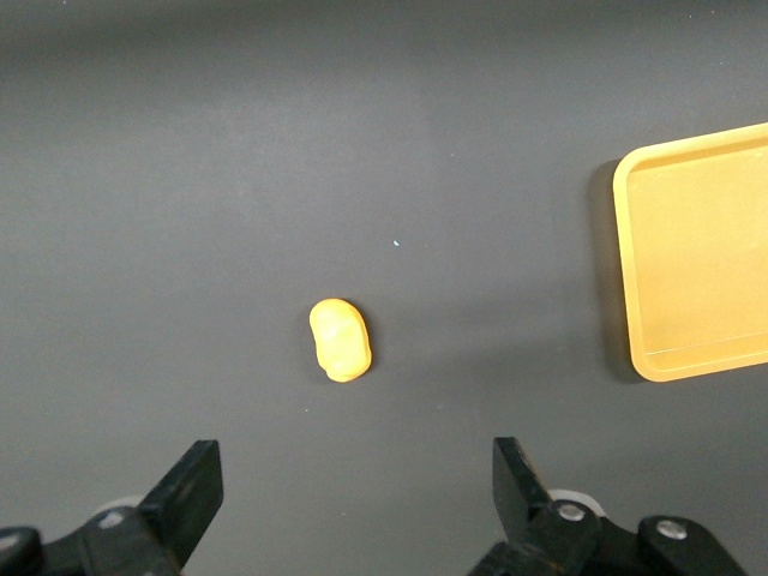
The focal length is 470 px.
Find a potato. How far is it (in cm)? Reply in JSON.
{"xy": [341, 340], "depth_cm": 49.4}
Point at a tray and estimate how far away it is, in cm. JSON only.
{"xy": [702, 258], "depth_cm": 51.9}
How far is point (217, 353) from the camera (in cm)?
53.6
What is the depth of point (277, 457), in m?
0.554
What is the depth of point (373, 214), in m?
0.516
